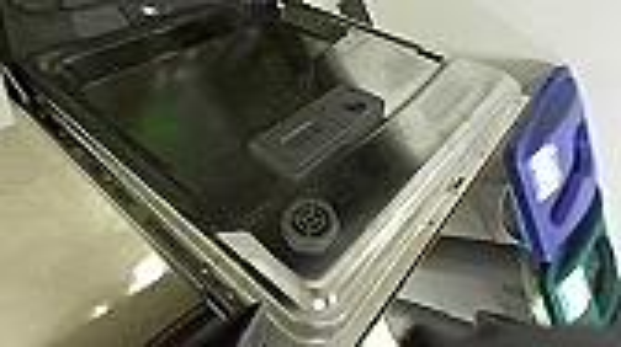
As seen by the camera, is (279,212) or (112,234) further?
(112,234)

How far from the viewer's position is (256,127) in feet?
1.506

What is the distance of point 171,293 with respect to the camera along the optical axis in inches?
33.97

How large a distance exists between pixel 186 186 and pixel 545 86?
0.877 m

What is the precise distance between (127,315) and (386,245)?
2.450 feet

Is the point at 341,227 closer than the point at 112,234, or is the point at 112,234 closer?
the point at 341,227

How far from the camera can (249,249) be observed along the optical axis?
0.309 m

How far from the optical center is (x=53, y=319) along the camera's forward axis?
0.717 m

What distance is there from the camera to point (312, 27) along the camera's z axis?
2.332 ft

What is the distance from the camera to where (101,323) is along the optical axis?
76.6 centimetres

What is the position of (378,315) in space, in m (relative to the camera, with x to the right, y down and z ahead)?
(0.058, 0.121, 0.286)

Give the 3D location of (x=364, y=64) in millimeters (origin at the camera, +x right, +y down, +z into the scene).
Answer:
(96, -195, 598)

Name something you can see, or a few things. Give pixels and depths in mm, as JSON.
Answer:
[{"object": "green bowl", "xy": [578, 286], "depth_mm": 758}]

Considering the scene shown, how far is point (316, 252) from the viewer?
302 mm

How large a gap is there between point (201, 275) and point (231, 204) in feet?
0.247

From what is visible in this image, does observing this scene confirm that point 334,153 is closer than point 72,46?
Yes

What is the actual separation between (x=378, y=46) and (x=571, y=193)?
1.923 feet

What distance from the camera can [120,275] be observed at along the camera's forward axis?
31.35 inches
